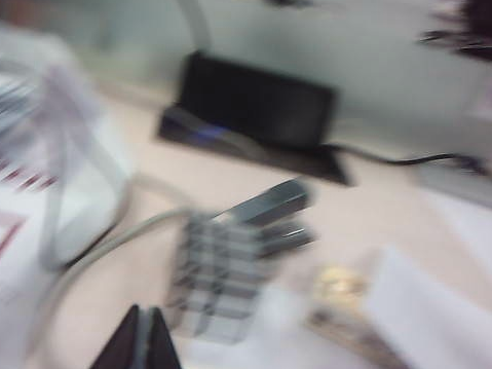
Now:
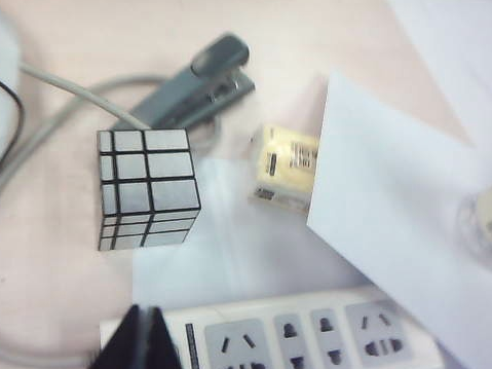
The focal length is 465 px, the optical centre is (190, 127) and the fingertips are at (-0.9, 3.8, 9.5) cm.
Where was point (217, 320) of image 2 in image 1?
out of view
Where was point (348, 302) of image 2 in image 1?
out of view
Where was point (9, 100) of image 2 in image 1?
[115, 198]
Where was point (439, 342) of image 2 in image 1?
out of view
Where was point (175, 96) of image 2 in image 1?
[247, 213]
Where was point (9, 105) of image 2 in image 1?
[114, 201]
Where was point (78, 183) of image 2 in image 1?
[152, 276]
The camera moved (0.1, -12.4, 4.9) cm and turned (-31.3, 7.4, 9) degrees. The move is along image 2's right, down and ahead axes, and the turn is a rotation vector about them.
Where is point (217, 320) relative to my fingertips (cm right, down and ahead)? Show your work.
Match in image 1: out of view, so can't triangulate
Estimated depth ≈ 26.0 cm
Right of the camera = (x - centre x) × depth / focal length = (217 - 190) × 26.0 / 465 = 1.5 cm
Down from the camera = (y - centre y) × depth / focal length = (320 - 127) × 26.0 / 465 = 10.8 cm
From the fingertips = (right, down, depth) - fingertips = (1.5, 10.8, 26.0) - (-0.9, 3.8, 9.5) = (2.4, 7.0, 16.5) cm
Would the fingertips close on that exact spot? no
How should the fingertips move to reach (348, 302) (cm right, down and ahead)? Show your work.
Match in image 1: out of view, so can't triangulate
Estimated depth ≈ 28.2 cm
Right of the camera = (x - centre x) × depth / focal length = (348 - 190) × 28.2 / 465 = 9.6 cm
Down from the camera = (y - centre y) × depth / focal length = (302 - 127) × 28.2 / 465 = 10.6 cm
From the fingertips = (right, down, depth) - fingertips = (9.6, 10.6, 28.2) - (-0.9, 3.8, 9.5) = (10.5, 6.8, 18.7) cm
Would the fingertips close on that exact spot? no
